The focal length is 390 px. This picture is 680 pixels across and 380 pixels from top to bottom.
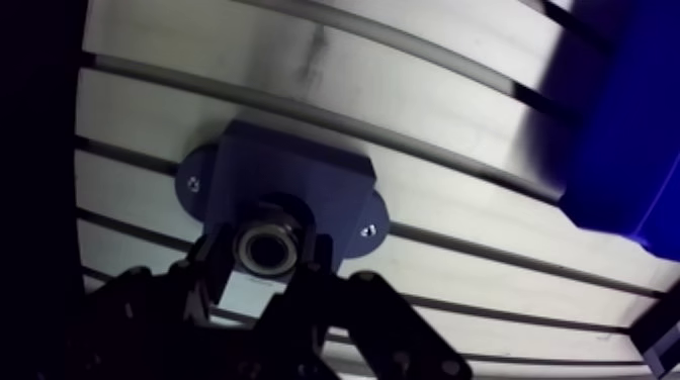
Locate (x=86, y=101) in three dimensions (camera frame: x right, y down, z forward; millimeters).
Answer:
(-138, -55, 177)

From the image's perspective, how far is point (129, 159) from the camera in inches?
7.88

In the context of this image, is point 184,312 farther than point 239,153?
No

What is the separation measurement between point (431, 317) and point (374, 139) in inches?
5.46

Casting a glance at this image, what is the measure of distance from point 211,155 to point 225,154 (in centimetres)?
2.1

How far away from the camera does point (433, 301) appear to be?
0.857ft

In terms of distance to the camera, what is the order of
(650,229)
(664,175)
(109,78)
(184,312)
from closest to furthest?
(184,312) → (664,175) → (109,78) → (650,229)

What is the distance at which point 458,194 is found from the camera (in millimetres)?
215

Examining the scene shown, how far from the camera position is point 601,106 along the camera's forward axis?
0.180m

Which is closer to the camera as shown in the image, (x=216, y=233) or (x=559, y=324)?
(x=216, y=233)

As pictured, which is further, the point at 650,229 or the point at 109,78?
the point at 650,229

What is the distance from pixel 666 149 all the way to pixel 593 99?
67 millimetres

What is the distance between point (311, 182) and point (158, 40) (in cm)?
10.5

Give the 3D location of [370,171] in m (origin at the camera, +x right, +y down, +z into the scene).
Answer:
(0.017, -0.014, 0.185)

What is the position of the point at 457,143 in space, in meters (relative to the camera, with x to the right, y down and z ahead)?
(0.065, -0.031, 0.199)

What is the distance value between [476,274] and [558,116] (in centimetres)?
11.5

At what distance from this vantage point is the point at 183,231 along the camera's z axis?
0.220 m

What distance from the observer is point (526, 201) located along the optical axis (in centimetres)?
21.9

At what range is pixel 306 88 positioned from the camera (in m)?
0.183

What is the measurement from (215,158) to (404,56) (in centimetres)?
10.6

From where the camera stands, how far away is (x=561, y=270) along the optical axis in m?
0.257

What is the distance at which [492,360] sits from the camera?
0.978 ft

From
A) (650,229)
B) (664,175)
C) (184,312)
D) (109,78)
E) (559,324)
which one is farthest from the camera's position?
(559,324)
